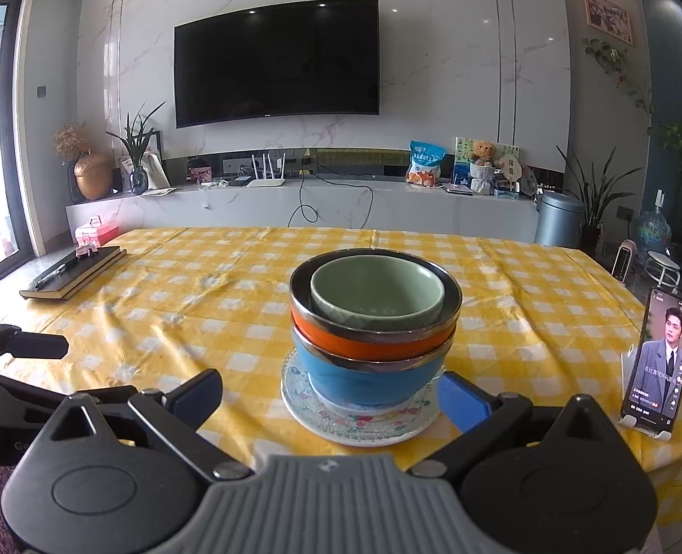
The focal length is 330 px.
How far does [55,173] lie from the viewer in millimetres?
1696

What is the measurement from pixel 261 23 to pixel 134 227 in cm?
142.1

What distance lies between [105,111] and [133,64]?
15.72 inches

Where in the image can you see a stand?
(628, 370)

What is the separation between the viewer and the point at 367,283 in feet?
0.87

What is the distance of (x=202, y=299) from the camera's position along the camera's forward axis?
0.43m

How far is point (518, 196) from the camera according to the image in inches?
62.59

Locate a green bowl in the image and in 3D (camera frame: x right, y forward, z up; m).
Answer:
[377, 287], at (0.029, 0.265, -0.008)

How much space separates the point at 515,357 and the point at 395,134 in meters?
1.61

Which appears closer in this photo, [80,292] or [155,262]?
[80,292]

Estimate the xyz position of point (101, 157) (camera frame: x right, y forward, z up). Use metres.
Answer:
(-1.602, 1.751, 0.836)

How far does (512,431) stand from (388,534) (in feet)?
0.16

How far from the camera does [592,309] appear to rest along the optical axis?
0.41m

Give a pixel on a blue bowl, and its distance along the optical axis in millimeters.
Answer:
(364,381), 203 millimeters

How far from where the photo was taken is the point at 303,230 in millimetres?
682

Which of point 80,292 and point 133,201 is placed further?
point 133,201

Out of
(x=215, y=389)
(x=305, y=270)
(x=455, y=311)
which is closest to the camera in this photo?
(x=215, y=389)

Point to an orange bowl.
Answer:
(373, 339)

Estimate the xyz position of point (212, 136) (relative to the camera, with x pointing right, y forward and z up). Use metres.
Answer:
(-0.755, 1.777, 0.842)

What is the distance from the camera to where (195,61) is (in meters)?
1.49

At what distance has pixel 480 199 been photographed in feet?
5.09
